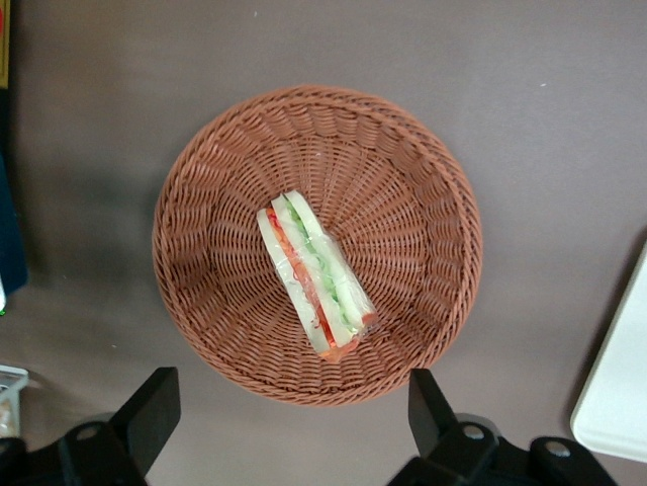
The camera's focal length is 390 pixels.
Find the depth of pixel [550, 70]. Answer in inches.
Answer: 13.6 in
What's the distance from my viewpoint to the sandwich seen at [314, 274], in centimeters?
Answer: 31.3 cm
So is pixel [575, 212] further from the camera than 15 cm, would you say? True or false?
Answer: True
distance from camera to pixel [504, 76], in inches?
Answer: 13.7 in
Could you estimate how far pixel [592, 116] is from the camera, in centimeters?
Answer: 35.3 cm
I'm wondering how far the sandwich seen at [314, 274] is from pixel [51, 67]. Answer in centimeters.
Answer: 32.2 cm
